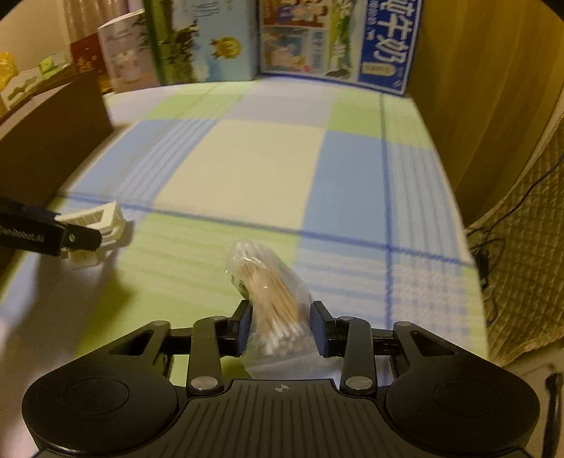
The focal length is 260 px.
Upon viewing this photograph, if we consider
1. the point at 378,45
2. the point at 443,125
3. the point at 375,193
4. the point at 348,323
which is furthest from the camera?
the point at 443,125

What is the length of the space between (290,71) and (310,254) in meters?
0.398

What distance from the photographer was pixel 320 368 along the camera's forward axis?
0.436ft

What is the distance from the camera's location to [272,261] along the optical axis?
0.477ft

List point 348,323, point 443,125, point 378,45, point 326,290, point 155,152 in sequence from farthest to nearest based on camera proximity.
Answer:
point 443,125 → point 378,45 → point 155,152 → point 326,290 → point 348,323

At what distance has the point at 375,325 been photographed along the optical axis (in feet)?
0.557

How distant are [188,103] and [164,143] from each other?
4.82 inches

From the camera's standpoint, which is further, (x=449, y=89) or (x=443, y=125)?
(x=443, y=125)

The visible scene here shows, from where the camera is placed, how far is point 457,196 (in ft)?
2.172

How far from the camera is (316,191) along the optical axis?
0.805 feet

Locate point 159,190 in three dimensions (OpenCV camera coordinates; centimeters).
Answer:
(-12.7, -5.6, 25.0)

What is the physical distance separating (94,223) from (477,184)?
0.872 meters

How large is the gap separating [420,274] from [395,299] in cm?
3.5

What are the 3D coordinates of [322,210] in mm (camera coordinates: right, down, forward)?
(36, -30, 232)

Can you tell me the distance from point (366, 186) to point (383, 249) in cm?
7.6

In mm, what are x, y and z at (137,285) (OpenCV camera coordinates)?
(-115, 33, 186)

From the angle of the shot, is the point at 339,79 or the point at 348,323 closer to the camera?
the point at 348,323

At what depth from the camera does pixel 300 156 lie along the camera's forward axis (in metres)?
0.277

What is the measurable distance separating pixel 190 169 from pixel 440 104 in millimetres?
564

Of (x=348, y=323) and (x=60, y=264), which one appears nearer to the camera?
(x=348, y=323)

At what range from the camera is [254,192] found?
0.245 m

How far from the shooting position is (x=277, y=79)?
427mm

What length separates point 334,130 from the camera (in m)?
0.312
